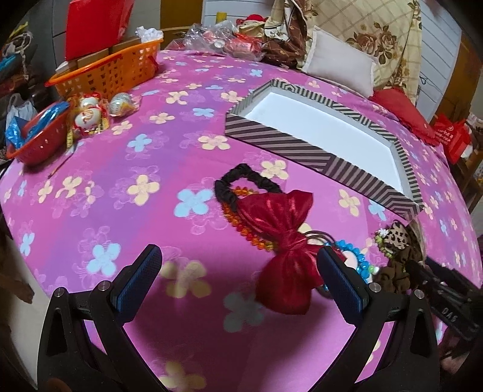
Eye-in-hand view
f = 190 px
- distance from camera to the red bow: 129 millimeters.
